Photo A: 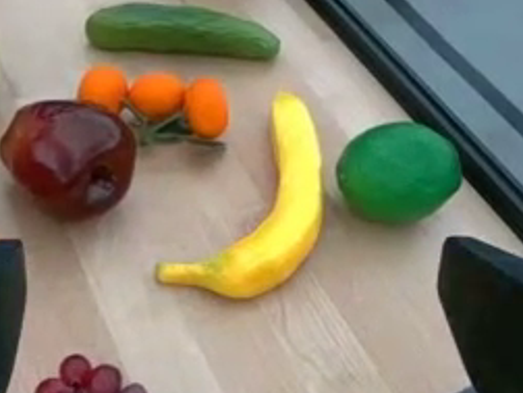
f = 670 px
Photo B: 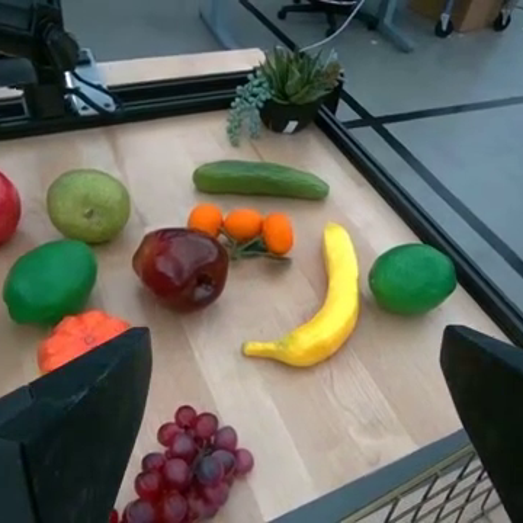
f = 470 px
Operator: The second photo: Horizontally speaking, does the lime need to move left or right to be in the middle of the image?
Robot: Left
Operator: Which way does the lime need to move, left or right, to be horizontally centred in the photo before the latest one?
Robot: Left
